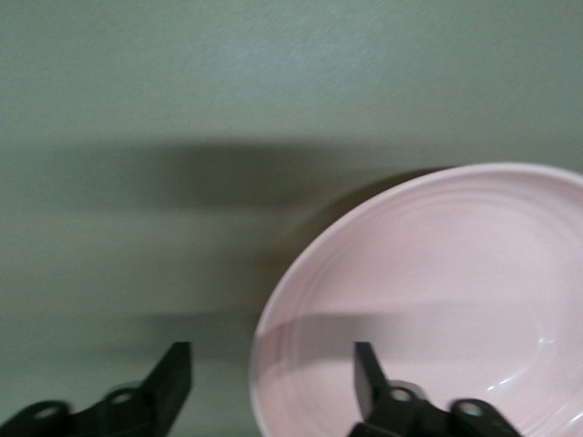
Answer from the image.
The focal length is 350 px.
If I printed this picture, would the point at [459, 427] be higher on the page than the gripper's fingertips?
no

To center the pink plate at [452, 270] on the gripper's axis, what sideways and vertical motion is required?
right by 8.6 centimetres, up by 3.8 centimetres

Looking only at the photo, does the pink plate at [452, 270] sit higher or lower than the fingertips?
higher

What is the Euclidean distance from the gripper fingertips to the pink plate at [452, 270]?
about 9.5 centimetres

